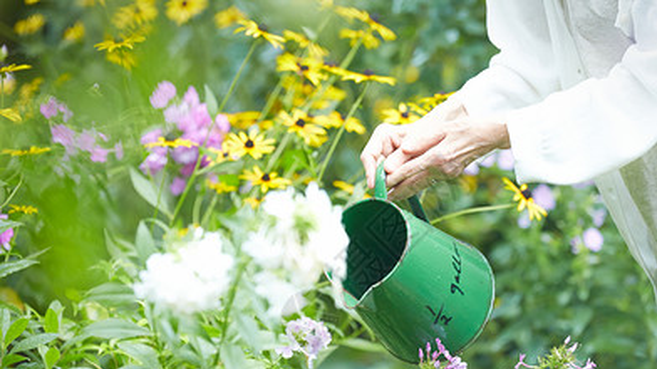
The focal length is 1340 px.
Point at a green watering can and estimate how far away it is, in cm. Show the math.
Pixel: (413, 277)
Edge pixels: (352, 205), (468, 344)
Size in pixels = √((468 - 352)² + (344 - 205)²) = 181 px
True size ≈ 17.9 cm
Distance = focal length · true size / size in pixels = 1340 · 17.9 / 181 = 132.5 cm
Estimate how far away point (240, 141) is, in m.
1.724
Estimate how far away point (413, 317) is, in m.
1.298
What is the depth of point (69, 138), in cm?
168.5
